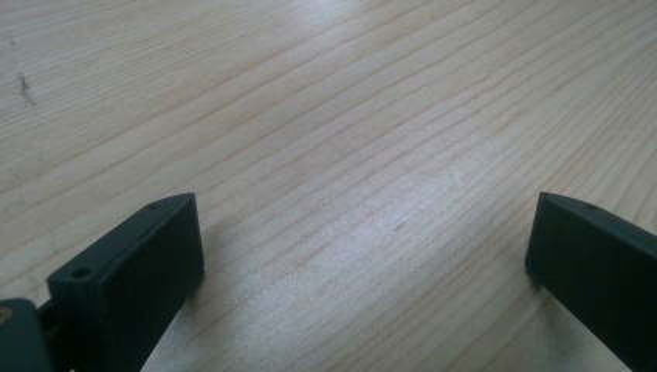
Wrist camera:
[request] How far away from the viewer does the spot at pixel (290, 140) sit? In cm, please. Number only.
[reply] 12.0
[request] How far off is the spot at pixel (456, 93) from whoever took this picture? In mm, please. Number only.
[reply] 130
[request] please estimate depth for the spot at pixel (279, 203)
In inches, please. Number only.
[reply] 4.3
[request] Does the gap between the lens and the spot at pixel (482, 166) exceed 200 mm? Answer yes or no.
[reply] No
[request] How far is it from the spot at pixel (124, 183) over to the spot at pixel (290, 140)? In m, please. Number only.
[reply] 0.058
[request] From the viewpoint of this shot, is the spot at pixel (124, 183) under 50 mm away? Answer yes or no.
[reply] No
